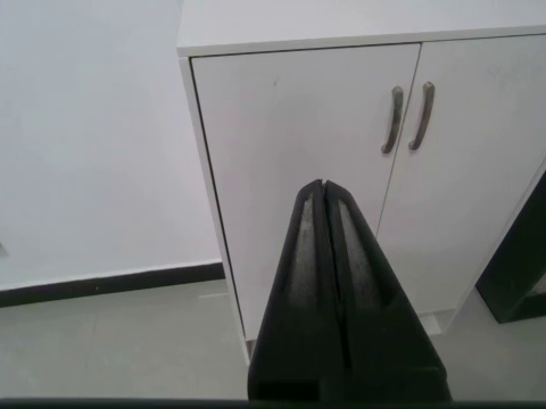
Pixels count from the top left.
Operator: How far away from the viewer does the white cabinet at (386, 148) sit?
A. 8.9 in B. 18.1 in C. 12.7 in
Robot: B
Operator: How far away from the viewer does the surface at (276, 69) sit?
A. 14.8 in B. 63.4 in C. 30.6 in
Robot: A
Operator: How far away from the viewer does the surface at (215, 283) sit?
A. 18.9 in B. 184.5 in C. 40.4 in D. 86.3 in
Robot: C
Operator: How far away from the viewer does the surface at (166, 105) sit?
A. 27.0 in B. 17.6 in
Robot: A
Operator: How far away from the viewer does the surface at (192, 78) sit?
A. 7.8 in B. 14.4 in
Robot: B
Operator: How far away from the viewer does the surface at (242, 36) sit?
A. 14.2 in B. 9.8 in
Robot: A
